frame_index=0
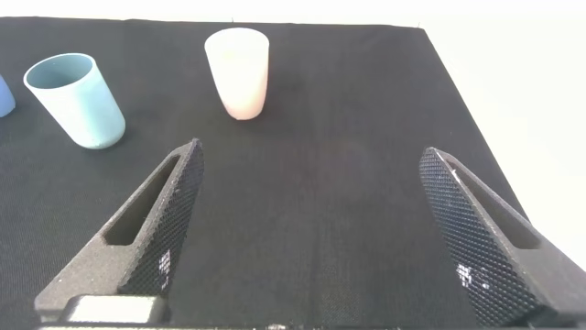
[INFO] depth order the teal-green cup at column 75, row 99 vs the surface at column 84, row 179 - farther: surface at column 84, row 179
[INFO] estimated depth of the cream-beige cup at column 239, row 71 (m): 0.381
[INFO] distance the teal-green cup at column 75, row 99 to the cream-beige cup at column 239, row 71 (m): 0.195
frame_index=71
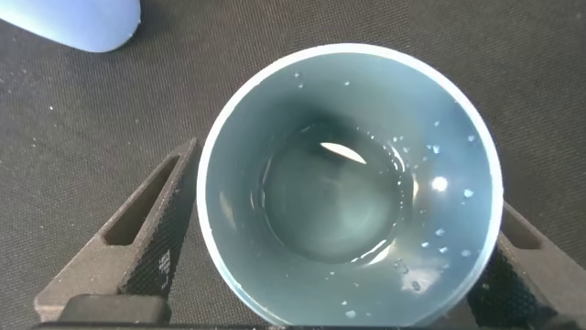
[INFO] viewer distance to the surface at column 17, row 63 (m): 0.195
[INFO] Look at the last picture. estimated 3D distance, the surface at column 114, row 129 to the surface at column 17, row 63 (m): 0.084
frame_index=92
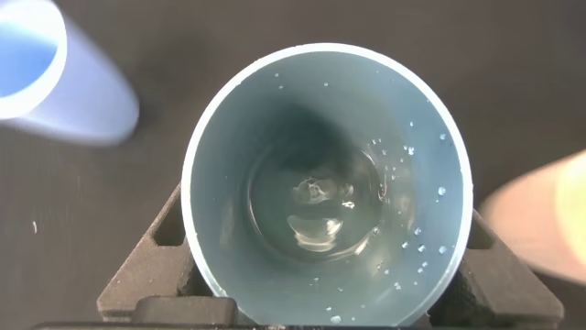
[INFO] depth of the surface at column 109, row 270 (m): 0.257
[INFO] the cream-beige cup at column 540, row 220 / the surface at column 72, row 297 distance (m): 0.350
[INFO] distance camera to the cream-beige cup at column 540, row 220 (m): 0.164
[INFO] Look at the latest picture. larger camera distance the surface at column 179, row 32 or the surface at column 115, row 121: surface at column 179, row 32
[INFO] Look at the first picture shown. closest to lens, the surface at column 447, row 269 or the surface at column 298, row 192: surface at column 447, row 269
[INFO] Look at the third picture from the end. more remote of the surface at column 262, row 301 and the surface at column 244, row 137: surface at column 244, row 137
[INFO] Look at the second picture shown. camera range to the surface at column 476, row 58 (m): 0.173
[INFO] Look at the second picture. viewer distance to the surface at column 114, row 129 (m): 0.185
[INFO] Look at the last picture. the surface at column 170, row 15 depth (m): 0.308
